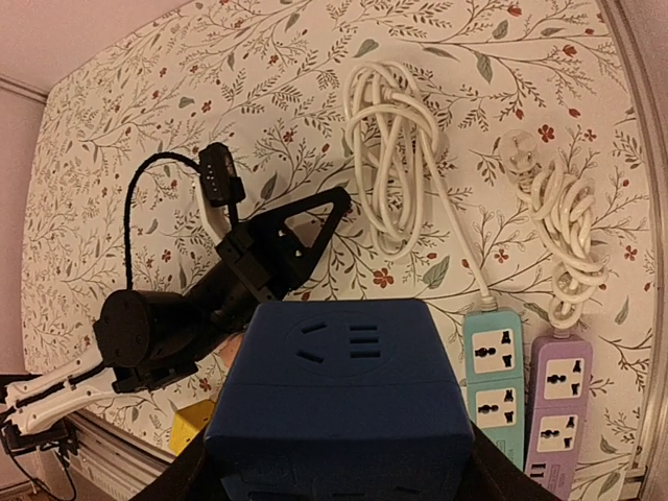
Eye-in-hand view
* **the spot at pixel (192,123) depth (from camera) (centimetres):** 42.7
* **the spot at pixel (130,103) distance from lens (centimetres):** 48.7
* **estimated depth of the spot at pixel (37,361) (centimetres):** 56.8
